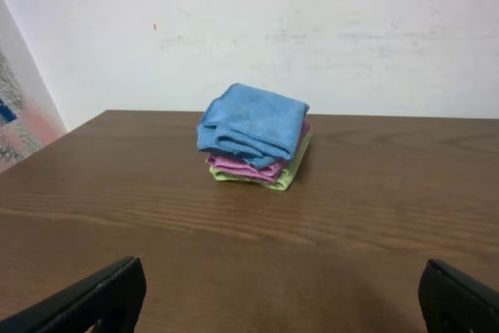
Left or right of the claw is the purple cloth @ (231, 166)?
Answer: left
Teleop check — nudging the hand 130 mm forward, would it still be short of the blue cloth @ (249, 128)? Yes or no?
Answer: Yes.
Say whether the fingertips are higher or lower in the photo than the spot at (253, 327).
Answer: Higher.
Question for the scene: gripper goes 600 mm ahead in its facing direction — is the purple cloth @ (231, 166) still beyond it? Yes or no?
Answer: No.
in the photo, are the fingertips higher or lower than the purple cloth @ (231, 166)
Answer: Lower.
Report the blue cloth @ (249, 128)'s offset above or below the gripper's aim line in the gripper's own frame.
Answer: Down: 50 mm.
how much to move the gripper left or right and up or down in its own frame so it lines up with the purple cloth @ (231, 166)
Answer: Left: 62 mm, down: 98 mm.
